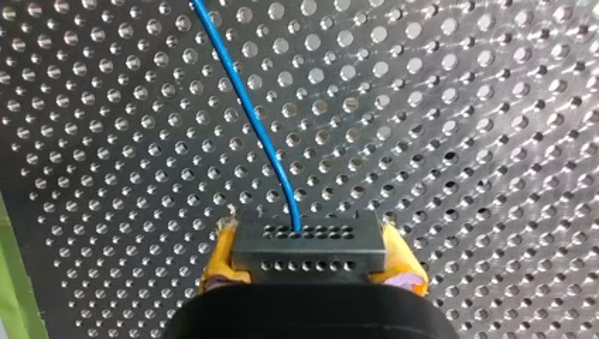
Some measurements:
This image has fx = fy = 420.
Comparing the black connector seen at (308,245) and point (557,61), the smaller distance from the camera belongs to the black connector seen at (308,245).
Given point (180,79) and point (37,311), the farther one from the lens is point (37,311).
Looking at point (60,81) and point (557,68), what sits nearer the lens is point (557,68).
